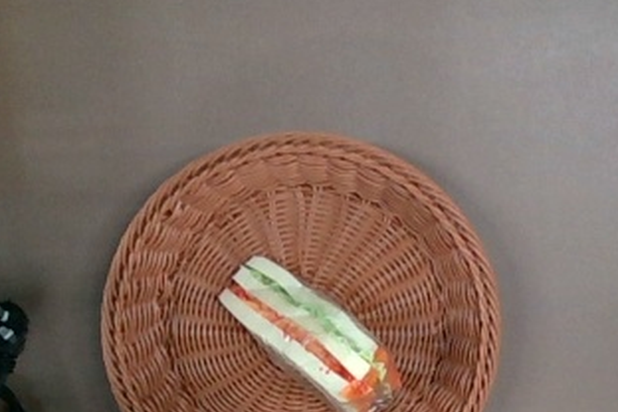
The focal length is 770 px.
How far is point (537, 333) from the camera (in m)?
0.623
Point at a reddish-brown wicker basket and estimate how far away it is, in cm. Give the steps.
Pixel: (327, 205)
Edges: (103, 326), (498, 326)
Apparent size = 498 − 103 = 395 px
Real size ≈ 29.2 cm
Distance from the camera = focal length × real size ÷ apparent size = 770 × 29.2 ÷ 395 = 56.9 cm
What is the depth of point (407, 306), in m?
0.603
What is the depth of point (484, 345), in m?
0.572
